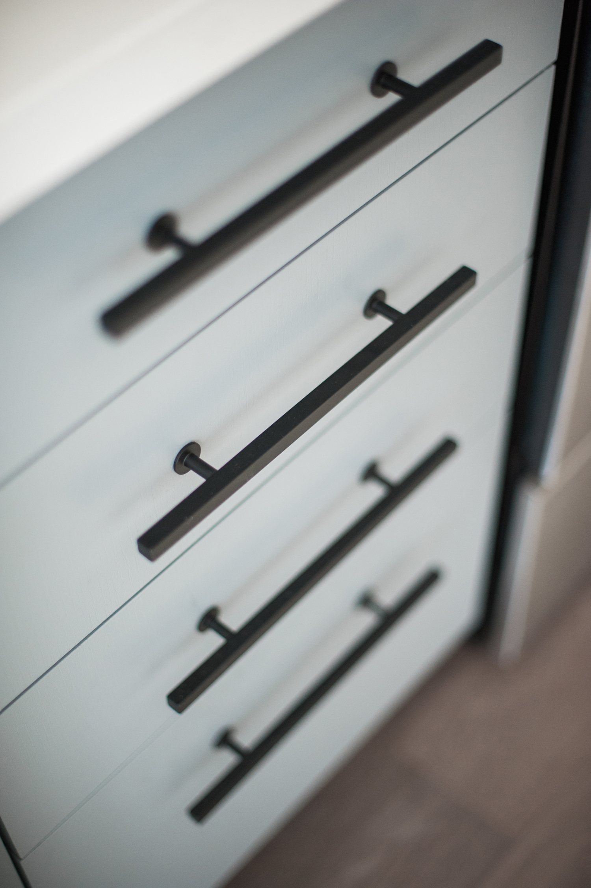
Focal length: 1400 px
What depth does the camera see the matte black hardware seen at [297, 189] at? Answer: 0.550 metres.
